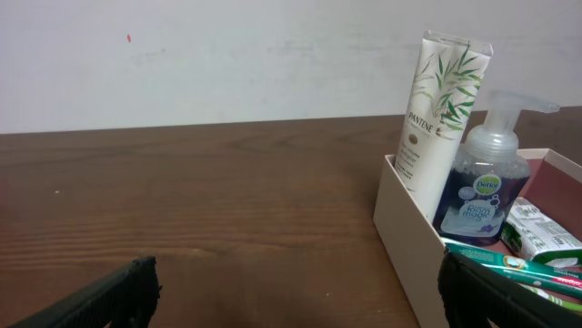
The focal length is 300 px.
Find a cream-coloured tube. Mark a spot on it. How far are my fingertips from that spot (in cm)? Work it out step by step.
Where the fingertips would meet: pixel (290, 269), depth: about 9.5 cm
Cream-coloured tube: pixel (453, 58), depth: about 22.0 cm
Ahead = object depth - fingertip depth = 22.0 - 9.5 = 12.5 cm
Right of the fingertips: about 12.1 cm
Down from the fingertips: about -11.3 cm
Total distance = sqrt(ahead^2 + right^2 + down^2) = sqrt(12.5^2 + 12.1^2 + (-11.3)^2) = 20.7 cm
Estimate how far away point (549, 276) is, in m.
0.265
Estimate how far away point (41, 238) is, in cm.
33.7
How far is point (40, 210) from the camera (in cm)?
38.0
